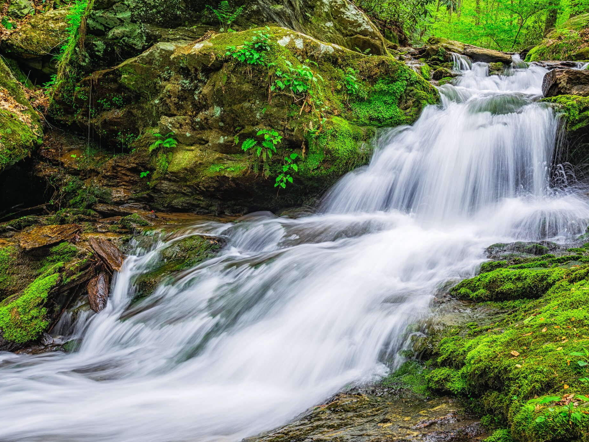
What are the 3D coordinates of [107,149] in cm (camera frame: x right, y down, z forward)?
(-389, -148, 814)

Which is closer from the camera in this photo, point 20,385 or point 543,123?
point 20,385

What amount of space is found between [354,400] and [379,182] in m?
5.08

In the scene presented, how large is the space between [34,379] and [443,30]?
20740 millimetres

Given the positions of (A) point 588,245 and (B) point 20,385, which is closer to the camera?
(B) point 20,385

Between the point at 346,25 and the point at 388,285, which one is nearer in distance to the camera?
the point at 388,285

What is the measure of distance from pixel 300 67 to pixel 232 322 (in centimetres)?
441

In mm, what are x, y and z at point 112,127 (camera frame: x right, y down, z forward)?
(-3676, -1870, 7895)

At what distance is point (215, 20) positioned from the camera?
7930mm

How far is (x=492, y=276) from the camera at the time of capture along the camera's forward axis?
3.96 metres

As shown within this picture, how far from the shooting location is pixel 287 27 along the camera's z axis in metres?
8.62

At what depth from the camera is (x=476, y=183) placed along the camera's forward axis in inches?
280

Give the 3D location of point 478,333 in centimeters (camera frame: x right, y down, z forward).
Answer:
(137, 85, 319)

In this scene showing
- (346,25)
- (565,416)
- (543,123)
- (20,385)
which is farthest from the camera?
(346,25)

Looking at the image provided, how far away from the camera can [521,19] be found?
15.2 metres

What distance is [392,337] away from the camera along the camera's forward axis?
359 cm

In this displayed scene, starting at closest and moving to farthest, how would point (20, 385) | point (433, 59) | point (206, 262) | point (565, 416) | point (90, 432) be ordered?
point (565, 416), point (90, 432), point (20, 385), point (206, 262), point (433, 59)

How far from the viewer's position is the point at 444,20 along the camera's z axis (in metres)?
26.3

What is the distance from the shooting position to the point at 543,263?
4124 mm

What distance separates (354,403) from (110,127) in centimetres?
721

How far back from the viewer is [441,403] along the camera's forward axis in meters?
2.70

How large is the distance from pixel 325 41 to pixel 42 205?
6909 mm

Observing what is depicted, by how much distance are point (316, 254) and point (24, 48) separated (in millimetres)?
8077
